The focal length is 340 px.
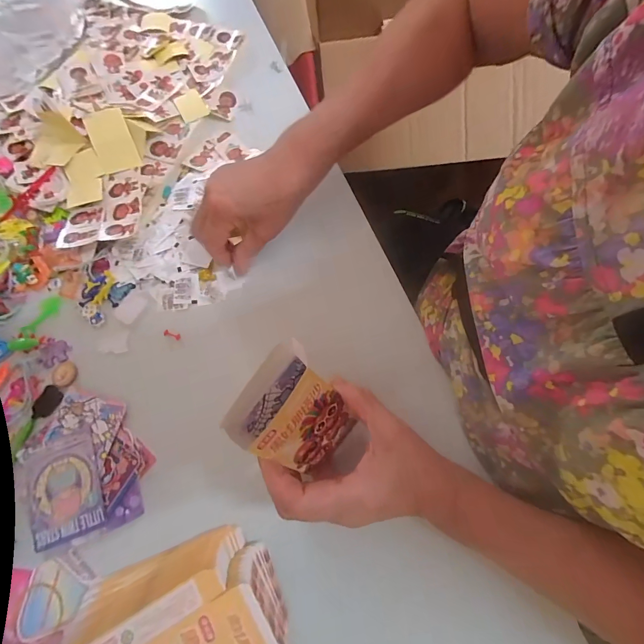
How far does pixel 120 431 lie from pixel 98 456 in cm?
2.6

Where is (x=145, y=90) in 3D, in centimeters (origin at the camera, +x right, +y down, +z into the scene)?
(-21.0, -27.5, 40.4)

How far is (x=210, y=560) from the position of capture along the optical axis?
0.798ft

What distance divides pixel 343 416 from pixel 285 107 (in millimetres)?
363

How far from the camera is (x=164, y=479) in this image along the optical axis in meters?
0.297

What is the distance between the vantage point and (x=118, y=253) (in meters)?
0.351

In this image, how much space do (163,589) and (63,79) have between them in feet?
1.760

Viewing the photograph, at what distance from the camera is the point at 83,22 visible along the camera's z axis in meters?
0.440

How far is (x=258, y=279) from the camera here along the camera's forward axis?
355 mm

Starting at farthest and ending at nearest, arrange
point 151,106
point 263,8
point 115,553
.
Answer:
point 263,8 > point 151,106 > point 115,553

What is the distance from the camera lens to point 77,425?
308 mm

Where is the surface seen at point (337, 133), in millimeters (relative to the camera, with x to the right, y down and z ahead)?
(14, -160, 289)

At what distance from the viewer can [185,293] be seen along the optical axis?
343mm

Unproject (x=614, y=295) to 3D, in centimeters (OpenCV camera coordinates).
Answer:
(14.9, -1.3, 17.2)

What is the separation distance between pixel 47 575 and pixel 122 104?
476mm

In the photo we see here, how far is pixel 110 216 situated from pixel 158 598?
1.130 feet

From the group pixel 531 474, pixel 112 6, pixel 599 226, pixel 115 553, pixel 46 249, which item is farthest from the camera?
pixel 112 6

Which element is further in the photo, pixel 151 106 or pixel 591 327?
pixel 151 106

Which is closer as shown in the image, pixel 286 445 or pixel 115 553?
pixel 286 445

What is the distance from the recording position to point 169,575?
250 mm

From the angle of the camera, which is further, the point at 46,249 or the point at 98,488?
the point at 46,249

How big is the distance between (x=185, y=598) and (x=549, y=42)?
0.419 metres

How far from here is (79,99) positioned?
39.0 cm
